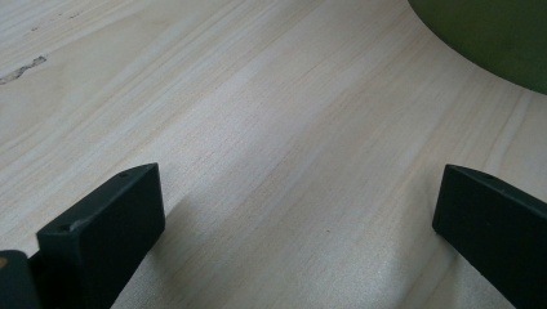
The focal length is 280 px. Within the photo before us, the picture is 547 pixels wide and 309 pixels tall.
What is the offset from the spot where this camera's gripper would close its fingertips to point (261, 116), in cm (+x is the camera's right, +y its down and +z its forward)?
(-1.5, -2.4, 0.6)

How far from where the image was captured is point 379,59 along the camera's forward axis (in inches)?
5.26

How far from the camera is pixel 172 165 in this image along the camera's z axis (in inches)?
4.30

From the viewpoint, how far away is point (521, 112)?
0.120 m

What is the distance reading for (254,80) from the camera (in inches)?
5.02

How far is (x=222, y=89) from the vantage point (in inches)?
4.94

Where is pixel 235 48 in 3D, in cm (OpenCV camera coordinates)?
(-1.9, -5.2, 13.6)

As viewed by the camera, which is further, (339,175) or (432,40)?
(432,40)

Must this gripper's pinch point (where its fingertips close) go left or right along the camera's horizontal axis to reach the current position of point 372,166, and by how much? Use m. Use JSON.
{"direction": "right", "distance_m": 0.029}

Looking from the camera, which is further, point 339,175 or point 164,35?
point 164,35

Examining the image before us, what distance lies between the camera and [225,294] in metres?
0.089

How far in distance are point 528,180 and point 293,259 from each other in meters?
0.095

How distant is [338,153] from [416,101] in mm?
45

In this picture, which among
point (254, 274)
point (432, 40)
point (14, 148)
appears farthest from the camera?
point (432, 40)

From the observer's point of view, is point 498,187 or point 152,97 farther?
point 152,97

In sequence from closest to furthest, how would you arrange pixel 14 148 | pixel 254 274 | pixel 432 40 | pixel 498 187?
pixel 498 187 → pixel 254 274 → pixel 14 148 → pixel 432 40

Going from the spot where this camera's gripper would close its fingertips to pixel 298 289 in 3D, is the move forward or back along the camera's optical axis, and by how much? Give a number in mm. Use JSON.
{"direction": "back", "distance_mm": 24}

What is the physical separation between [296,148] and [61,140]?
9.6 cm

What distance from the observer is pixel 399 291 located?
0.294ft

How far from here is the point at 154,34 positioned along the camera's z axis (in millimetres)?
141

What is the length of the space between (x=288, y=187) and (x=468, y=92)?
94 mm

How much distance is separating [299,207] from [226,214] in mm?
27

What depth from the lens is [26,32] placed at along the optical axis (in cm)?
14.2

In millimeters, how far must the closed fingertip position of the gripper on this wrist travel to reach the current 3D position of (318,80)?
45

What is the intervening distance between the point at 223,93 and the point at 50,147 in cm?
7.3

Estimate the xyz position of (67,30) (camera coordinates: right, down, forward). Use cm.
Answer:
(-10.6, -6.4, 14.3)

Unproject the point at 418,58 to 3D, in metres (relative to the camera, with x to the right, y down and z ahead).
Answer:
(0.070, -0.046, 0.134)
